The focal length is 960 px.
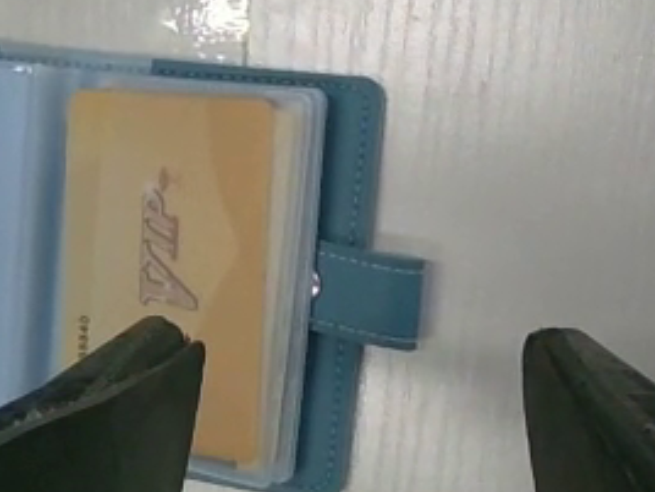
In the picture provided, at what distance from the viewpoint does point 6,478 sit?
8.5 cm

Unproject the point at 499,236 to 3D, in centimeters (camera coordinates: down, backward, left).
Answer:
(-0.2, -22.3, -4.0)

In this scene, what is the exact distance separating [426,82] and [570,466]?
4.93 inches

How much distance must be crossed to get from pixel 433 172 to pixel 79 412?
0.138m

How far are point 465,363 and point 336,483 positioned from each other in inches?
1.74

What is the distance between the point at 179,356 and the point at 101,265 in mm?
103

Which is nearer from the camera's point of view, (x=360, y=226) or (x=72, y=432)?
(x=72, y=432)

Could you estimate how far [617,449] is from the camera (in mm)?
95

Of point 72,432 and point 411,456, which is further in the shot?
point 411,456

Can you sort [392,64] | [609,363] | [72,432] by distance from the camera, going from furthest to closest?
[392,64] > [609,363] > [72,432]

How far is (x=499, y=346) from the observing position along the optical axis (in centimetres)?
22.5

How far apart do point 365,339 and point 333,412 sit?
0.069 ft

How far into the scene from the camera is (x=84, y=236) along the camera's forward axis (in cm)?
24.0

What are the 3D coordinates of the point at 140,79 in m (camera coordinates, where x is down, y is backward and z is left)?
(-0.041, -0.237, 0.046)

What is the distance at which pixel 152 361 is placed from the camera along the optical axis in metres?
0.126

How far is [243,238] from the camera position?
0.228 metres

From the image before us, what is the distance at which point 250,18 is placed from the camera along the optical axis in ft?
0.768

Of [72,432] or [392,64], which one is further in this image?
[392,64]

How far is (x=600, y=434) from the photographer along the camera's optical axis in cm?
10.2

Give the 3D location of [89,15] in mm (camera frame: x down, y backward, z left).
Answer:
(-58, -245, 60)

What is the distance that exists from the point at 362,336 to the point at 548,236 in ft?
0.162

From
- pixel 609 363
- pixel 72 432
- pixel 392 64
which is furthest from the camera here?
pixel 392 64

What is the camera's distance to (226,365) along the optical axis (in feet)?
0.762
